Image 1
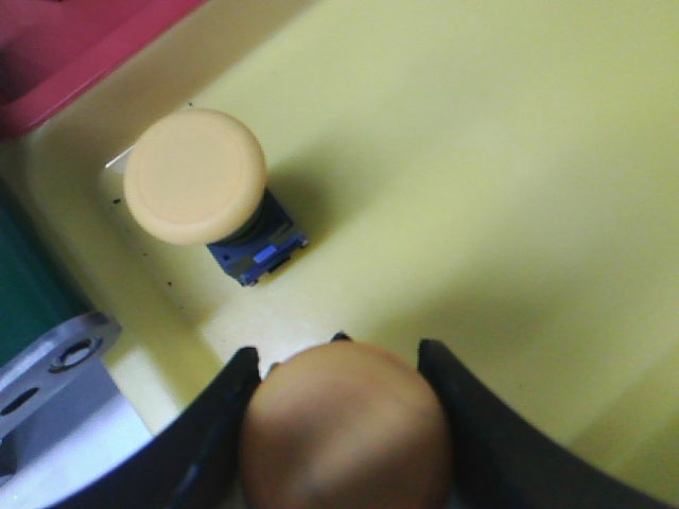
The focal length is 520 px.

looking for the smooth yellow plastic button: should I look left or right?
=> left
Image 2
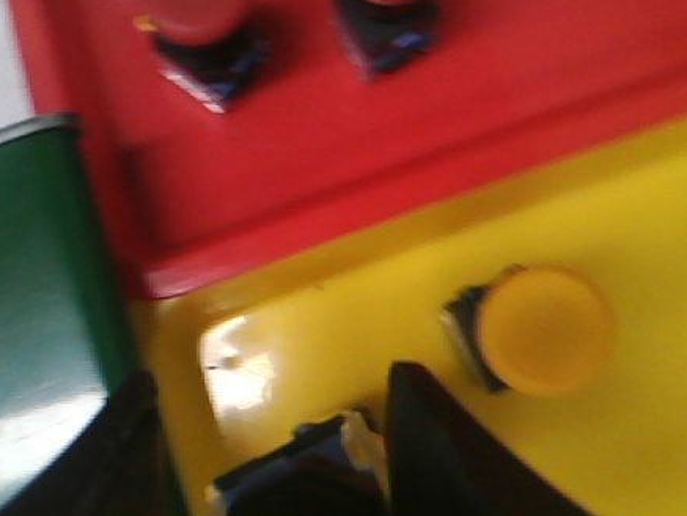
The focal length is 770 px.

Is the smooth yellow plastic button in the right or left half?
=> right
